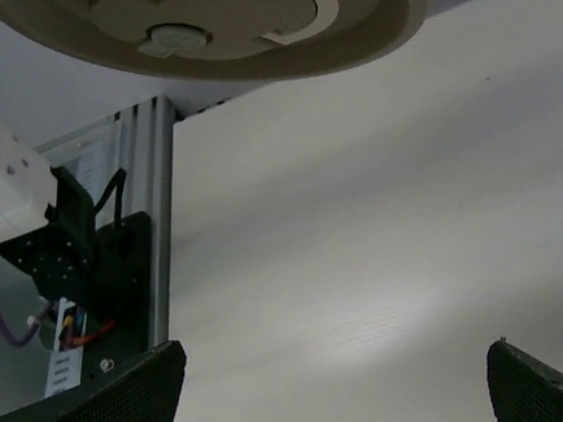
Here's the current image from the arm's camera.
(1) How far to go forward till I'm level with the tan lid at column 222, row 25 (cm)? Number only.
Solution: 7.4
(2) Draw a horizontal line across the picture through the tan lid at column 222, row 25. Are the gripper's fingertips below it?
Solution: yes
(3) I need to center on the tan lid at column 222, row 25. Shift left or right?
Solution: left
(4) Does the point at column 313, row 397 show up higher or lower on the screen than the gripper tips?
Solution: lower
